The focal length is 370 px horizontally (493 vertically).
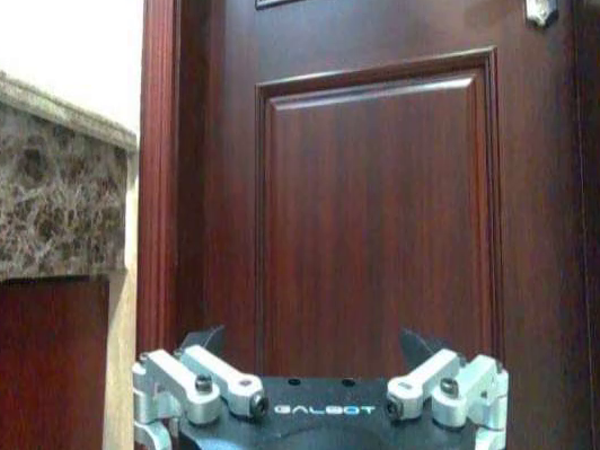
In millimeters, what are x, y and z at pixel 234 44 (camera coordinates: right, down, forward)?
(-147, -300, 803)

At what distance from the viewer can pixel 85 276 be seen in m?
0.673

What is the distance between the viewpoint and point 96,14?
2.590ft

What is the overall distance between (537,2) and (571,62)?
95 millimetres

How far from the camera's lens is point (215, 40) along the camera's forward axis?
2.682 ft

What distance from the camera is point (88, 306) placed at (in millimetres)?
684

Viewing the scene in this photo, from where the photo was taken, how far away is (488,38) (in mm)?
655

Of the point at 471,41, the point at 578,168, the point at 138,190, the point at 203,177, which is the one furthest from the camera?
the point at 203,177

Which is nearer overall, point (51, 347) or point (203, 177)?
point (51, 347)

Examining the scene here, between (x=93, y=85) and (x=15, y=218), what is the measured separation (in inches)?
12.99

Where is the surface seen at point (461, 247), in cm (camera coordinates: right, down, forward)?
(28.6, 3.0, 65.2)

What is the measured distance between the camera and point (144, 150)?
709mm

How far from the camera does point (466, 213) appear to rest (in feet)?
2.140

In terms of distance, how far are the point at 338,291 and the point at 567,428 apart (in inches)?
15.72

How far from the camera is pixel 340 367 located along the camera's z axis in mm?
705

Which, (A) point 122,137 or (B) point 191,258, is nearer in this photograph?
(A) point 122,137

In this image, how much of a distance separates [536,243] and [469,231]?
0.103 metres

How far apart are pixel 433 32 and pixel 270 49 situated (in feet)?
1.079

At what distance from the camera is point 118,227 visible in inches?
27.81

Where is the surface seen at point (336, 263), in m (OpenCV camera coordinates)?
(0.070, 0.056, 0.716)

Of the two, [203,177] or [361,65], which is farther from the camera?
[203,177]

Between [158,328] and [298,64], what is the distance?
1.575ft

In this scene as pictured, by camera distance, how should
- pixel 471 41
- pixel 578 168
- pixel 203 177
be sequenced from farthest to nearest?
1. pixel 203 177
2. pixel 471 41
3. pixel 578 168
